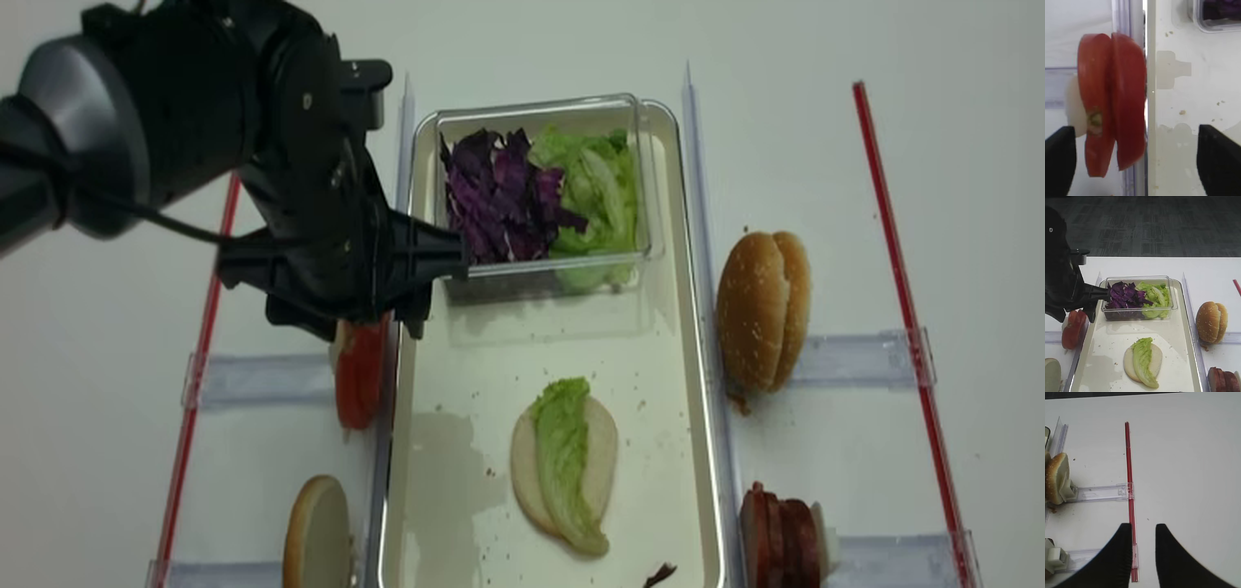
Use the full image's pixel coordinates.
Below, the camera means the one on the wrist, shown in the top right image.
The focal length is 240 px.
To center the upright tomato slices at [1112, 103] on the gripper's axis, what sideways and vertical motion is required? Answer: left by 0.014m, then up by 0.008m
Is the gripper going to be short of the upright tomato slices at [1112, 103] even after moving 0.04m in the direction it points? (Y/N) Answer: N
